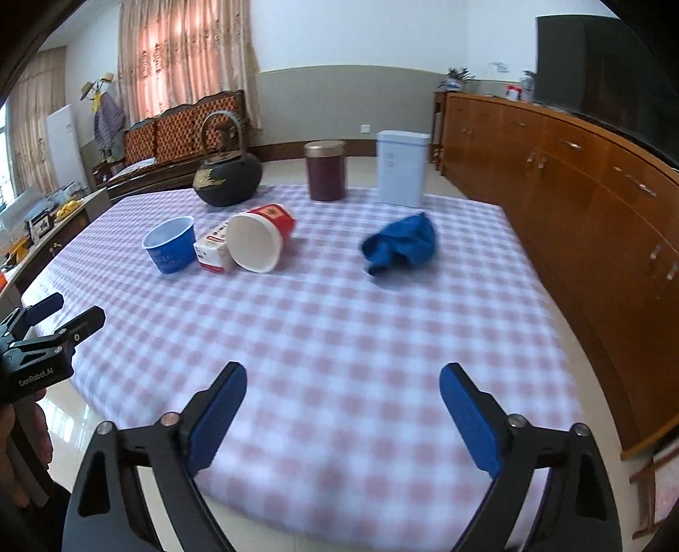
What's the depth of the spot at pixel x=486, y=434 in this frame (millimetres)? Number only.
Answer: 60
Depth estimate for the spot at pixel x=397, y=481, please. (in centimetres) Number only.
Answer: 13.0
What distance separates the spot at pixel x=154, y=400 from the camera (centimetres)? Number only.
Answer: 16.8
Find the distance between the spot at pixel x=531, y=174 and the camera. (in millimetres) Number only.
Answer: 893
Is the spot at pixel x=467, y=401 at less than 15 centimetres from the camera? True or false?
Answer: True
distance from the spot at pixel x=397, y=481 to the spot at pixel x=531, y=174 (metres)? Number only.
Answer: 1.325
